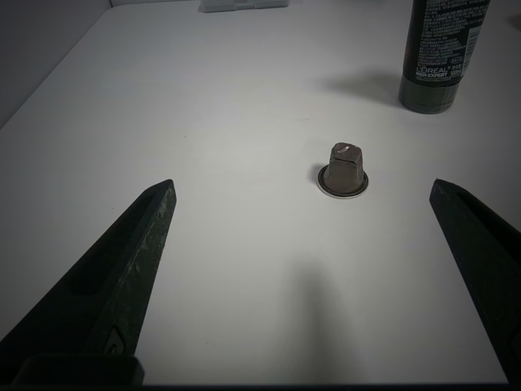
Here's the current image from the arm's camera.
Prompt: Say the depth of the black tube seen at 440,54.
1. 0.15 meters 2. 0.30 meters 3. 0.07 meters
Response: 2

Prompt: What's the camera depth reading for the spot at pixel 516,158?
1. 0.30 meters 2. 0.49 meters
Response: 1

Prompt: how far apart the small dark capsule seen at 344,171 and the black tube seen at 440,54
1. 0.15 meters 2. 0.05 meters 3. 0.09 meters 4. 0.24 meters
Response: 1

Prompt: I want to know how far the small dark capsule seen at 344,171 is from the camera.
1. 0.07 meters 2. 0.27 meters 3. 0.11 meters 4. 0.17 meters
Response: 2

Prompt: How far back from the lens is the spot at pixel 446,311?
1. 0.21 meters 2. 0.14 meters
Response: 1

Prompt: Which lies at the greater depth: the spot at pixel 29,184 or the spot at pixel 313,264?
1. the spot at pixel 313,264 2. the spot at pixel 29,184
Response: 2

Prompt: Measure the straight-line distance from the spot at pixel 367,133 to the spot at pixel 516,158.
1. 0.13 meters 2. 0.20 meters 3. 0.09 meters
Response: 1

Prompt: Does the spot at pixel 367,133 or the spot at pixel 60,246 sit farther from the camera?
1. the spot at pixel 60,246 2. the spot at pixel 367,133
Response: 2

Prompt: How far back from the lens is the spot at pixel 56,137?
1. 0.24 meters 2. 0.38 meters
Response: 2

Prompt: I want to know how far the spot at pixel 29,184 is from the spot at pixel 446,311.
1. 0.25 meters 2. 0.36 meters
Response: 2

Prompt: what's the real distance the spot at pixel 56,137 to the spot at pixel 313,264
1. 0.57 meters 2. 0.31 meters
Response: 2

